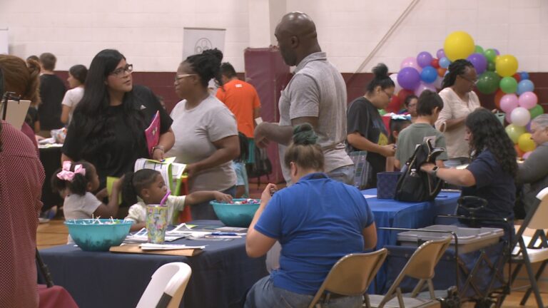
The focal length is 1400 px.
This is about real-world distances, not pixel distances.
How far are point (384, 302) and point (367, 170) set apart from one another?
3.71 m

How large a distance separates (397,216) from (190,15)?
491 inches

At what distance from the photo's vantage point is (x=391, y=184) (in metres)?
7.25

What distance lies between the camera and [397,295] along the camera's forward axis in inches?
220

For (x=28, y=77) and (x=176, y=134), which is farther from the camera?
(x=176, y=134)

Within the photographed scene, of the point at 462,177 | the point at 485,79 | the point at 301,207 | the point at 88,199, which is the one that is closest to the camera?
the point at 301,207

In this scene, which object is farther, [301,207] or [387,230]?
[387,230]

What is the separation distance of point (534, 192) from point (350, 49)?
9033mm

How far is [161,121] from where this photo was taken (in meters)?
6.48

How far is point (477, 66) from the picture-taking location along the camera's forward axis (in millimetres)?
15227

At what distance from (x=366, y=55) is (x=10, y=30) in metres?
5.11

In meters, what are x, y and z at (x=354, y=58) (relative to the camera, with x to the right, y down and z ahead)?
(1.02, -1.21, 17.71)

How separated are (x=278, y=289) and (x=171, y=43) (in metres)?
14.0

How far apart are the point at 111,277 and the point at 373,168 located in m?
4.55

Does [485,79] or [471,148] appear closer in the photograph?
[471,148]

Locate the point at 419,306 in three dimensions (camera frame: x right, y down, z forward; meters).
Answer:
(0.61, 0.64, 5.88)

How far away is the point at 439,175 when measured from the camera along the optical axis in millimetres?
6979

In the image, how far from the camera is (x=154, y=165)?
596 centimetres

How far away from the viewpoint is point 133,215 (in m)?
5.88

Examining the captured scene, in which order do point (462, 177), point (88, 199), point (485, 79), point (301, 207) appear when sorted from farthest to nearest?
1. point (485, 79)
2. point (462, 177)
3. point (88, 199)
4. point (301, 207)

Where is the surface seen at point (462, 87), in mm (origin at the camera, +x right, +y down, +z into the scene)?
(1357, -482, 10093)

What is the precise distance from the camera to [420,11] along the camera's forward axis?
17132mm

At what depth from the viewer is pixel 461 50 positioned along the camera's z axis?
602 inches
